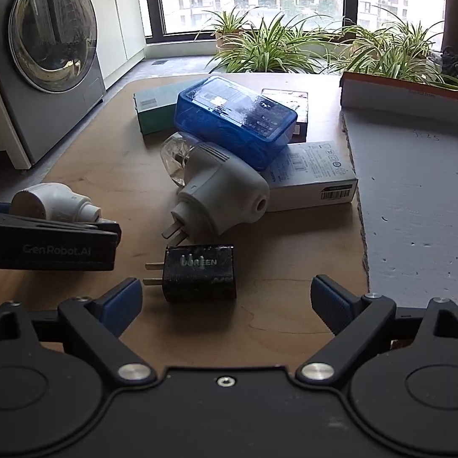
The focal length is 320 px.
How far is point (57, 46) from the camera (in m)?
0.931
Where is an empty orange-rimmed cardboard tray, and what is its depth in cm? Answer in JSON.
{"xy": [448, 205], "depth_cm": 22.8}
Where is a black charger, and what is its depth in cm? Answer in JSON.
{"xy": [200, 273], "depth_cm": 16.5}
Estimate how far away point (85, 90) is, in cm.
118.6
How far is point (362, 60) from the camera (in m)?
1.005
